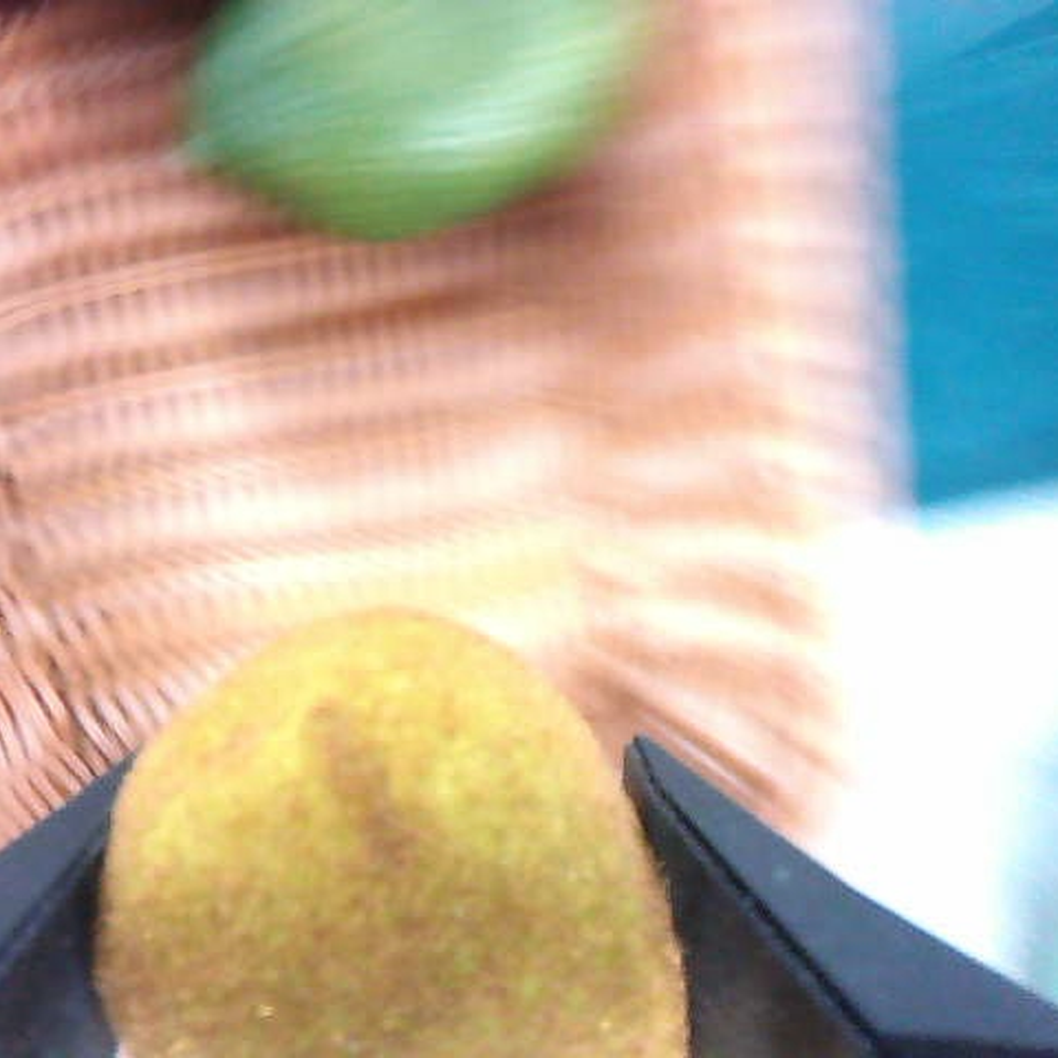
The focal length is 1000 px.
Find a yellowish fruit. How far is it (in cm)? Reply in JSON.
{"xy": [389, 849], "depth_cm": 8.3}
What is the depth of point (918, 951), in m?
0.08
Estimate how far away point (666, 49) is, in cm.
18.6
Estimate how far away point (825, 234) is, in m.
0.17
